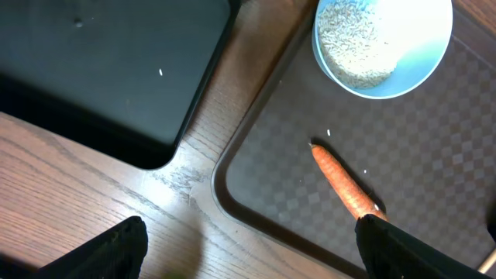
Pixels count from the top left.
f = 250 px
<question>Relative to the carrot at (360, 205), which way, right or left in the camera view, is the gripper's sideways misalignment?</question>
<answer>left</answer>
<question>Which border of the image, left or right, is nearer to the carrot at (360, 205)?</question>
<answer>right</answer>
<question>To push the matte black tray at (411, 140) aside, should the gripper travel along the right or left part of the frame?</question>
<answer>right</answer>
